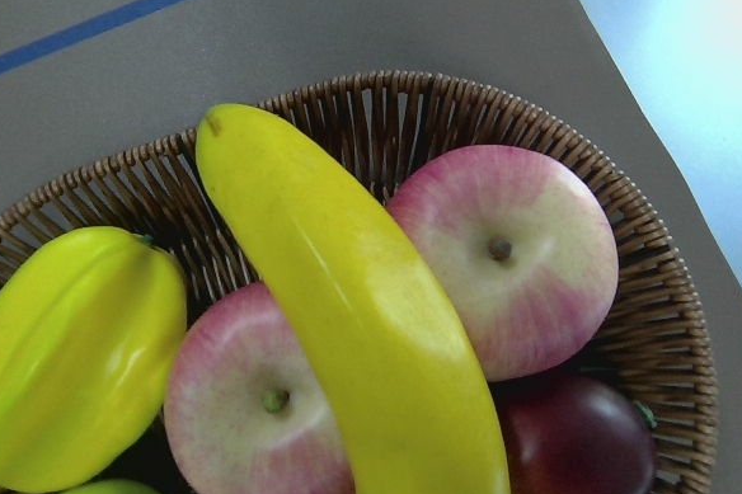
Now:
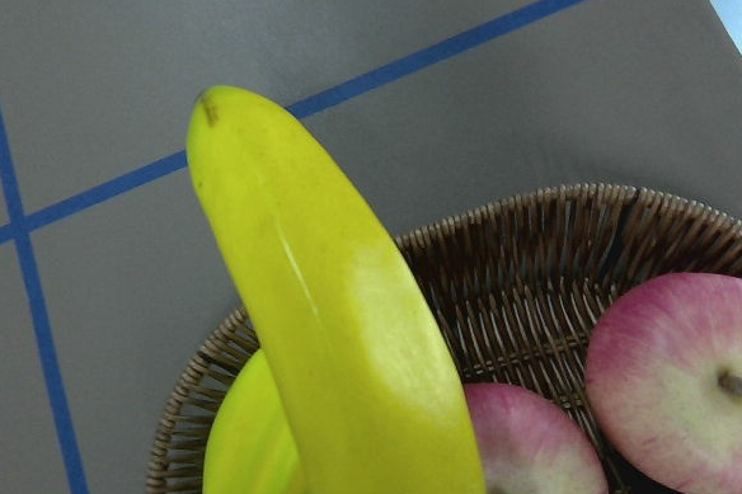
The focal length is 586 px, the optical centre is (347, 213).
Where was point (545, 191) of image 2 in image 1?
[341, 78]
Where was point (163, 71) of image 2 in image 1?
out of view
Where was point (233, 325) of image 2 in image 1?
out of view
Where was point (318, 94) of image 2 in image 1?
[127, 3]
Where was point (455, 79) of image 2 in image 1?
out of view
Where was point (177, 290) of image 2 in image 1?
out of view
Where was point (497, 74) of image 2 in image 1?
out of view
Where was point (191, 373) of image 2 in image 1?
out of view
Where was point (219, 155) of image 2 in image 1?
moved
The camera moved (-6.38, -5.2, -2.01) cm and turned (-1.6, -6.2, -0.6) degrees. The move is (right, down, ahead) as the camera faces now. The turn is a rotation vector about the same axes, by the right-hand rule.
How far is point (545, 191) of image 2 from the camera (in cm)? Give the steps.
Same point in image 1: (341, 78)
Lens distortion: small
Corrected for the turn = (341, 78) rotated by (1.6, 6.2, 0.6) degrees = (406, 60)
Shift in x = 406 - 545 = -139 px
Pixels from centre = 406 - 347 = 59 px
Depth = (focal length * move right - pixels from centre * move ahead) / shift = (586 * (-6.38) - 59 * (-2.01)) / (-139) = (-3738.68 - (-118.59)) / (-139) = -3620.09 / (-139) = 26.0 cm
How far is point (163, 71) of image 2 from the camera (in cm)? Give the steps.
Same point in image 1: out of view, so can't triangulate
Estimated depth ~ 35.4 cm
